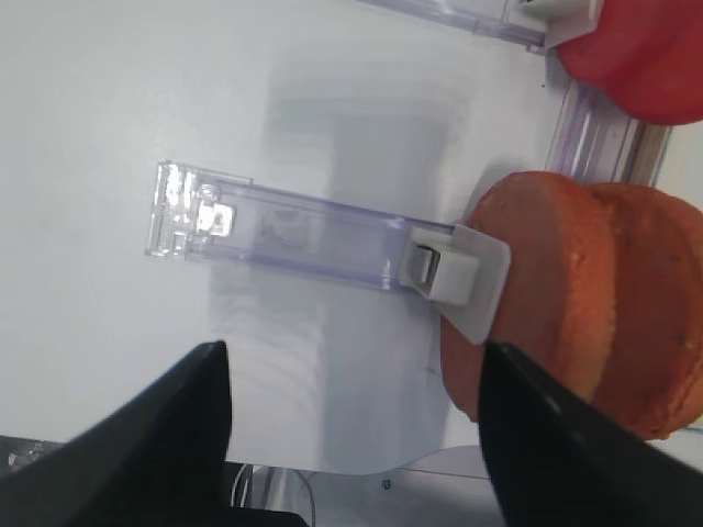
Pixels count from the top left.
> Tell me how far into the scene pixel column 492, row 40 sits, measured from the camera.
0.229m
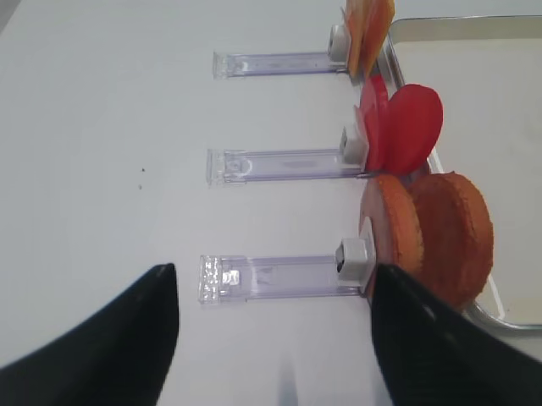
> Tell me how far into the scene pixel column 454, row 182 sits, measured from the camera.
0.268m
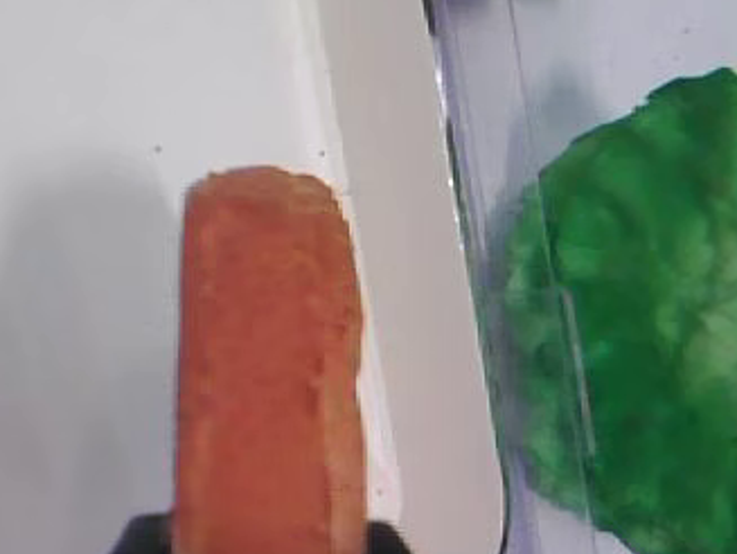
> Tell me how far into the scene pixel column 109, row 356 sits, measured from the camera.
0.209m
